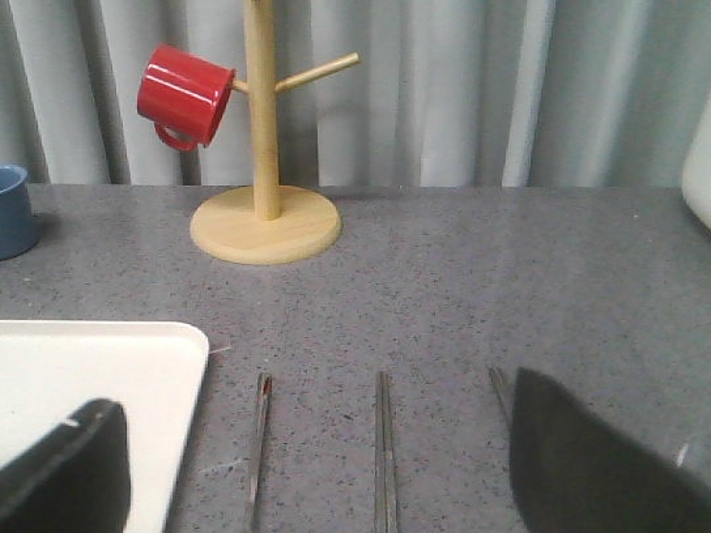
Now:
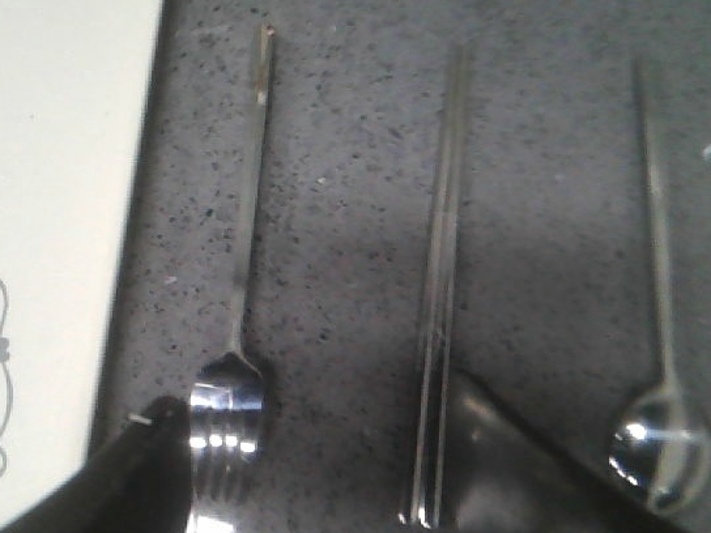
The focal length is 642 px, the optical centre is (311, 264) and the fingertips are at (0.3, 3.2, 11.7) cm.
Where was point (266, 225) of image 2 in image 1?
[267, 472]
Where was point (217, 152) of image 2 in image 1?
[236, 436]
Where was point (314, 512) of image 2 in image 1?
out of view
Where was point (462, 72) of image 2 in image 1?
[384, 385]
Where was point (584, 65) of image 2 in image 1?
[459, 376]
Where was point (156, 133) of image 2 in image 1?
[198, 431]
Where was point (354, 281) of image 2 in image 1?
[329, 499]
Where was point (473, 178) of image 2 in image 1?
[400, 436]
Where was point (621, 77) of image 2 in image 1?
[483, 379]
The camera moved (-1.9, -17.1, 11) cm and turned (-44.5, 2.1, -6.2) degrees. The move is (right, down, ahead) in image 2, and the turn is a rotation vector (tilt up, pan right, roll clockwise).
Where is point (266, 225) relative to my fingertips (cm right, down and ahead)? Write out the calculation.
In image 1: (267, 472)
Lens distortion: small
Corrected for the turn = (267, 472) rotated by (44.5, -2.1, 6.2) degrees = (244, -64)
Parallax in y = -64 − 225 = -289 px
Pixels from centre = -64 − 264 = -328 px
Depth = (focal length × move down − pixels from centre × move ahead) ÷ parallax = (642 × (-17.1) − (-328) × 11) ÷ (-289) = (-10978.2 − (-3608)) ÷ (-289) = -7370.2 ÷ (-289) = 25.5 cm
Right of the camera = (x − centre x) × depth ÷ focal length = (266 − 311) × 25.5 ÷ 642 = -1.8 cm
Down from the camera = (y − centre y) × depth ÷ focal length = (225 − 264) × 25.5 ÷ 642 = -1.5 cm
From the fingertips = (right, down, depth) − fingertips = (-1.8, -1.5, 25.5) − (0.3, 3.2, 11.7) = (-2.1, -4.7, 13.8) cm
Is that point where the fingertips would close? no
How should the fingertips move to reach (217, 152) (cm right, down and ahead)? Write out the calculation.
In image 1: (236, 436)
Lens distortion: small
Corrected for the turn = (236, 436) rotated by (44.5, -2.1, 6.2) degrees = (211, -112)
Parallax in y = -112 − 152 = -264 px
Pixels from centre = -112 − 264 = -376 px
Depth = (focal length × move down − pixels from centre × move ahead) ÷ parallax = (642 × (-17.1) − (-376) × 11) ÷ (-264) = (-10978.2 − (-4136)) ÷ (-264) = -6842.2 ÷ (-264) = 25.9 cm
Right of the camera = (x − centre x) × depth ÷ focal length = (217 − 311) × 25.9 ÷ 642 = -3.8 cm
Down from the camera = (y − centre y) × depth ÷ focal length = (152 − 264) × 25.9 ÷ 642 = -4.5 cm
From the fingertips = (right, down, depth) − fingertips = (-3.8, -4.5, 25.9) − (0.3, 3.2, 11.7) = (-4.1, -7.7, 14.2) cm
Is that point where the fingertips would close? no
